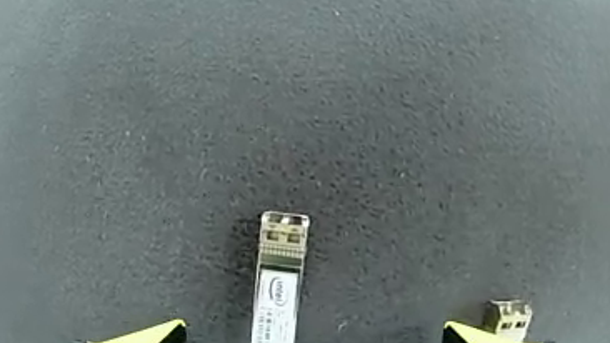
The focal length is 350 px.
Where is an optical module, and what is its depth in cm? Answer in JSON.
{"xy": [277, 322], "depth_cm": 10.1}
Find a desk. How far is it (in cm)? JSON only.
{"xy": [430, 42], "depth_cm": 11.3}
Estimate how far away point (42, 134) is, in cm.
11.0
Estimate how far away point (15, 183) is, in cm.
10.9
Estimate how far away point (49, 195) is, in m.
0.11
